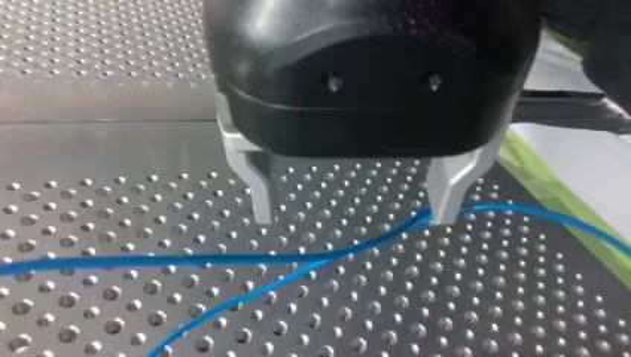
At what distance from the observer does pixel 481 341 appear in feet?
0.890

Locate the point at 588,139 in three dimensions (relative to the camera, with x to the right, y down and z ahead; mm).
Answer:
(306, -61, 518)

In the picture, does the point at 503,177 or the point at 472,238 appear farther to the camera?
the point at 503,177

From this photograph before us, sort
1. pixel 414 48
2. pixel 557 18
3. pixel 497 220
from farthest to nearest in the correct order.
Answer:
pixel 557 18
pixel 497 220
pixel 414 48

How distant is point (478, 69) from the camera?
76 mm

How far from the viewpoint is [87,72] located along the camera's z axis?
0.386m

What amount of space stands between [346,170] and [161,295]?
179mm

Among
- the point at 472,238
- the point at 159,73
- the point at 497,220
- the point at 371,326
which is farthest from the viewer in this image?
the point at 159,73

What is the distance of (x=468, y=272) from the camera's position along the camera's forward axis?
31.1 cm

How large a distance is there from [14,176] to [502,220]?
0.349m

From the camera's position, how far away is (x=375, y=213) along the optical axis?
13.23 inches

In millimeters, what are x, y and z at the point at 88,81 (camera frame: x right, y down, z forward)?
(-192, -92, 376)

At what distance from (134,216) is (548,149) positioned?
1.319ft

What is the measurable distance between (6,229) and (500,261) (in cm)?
31.7

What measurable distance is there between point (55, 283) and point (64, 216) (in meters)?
0.051

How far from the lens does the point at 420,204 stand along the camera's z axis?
1.175 ft

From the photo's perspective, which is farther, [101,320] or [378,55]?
[101,320]

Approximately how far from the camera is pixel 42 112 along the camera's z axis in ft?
1.094

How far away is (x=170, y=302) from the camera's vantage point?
0.246 metres

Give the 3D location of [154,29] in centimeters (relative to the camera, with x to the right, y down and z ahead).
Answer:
(-17.3, -17.0, 47.2)

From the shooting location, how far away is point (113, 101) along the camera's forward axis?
1.192 feet

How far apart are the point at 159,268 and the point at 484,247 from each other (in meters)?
0.228

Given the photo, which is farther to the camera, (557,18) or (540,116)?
(557,18)
